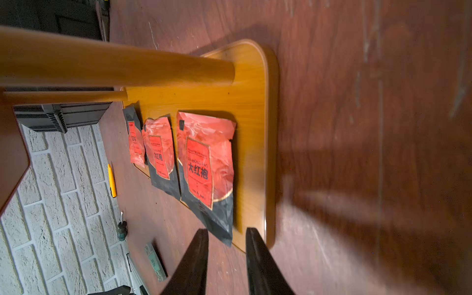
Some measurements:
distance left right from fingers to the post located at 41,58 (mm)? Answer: 55 millimeters left, more or less.
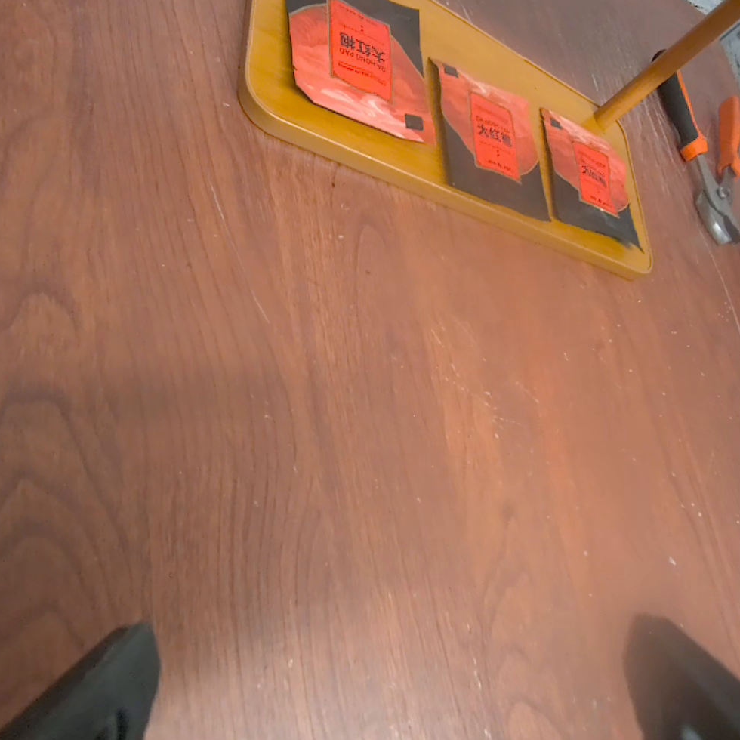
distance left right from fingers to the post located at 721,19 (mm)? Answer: 202 millimeters right, more or less.
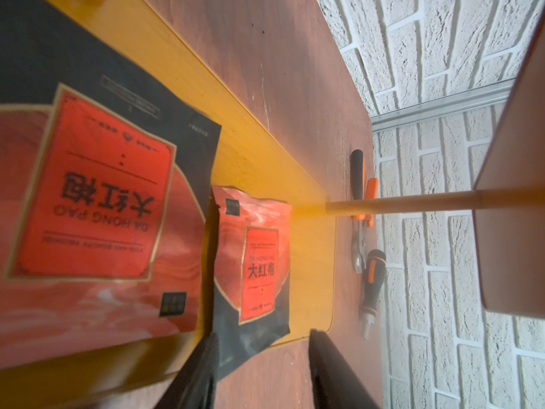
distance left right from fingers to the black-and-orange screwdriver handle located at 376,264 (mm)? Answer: 200 millimeters right, more or less.
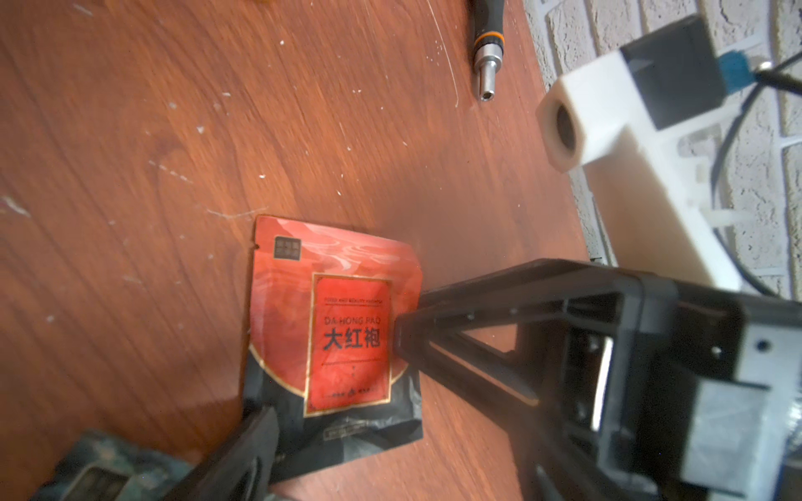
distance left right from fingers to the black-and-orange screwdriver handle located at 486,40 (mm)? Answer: 73 millimeters right, more or less.
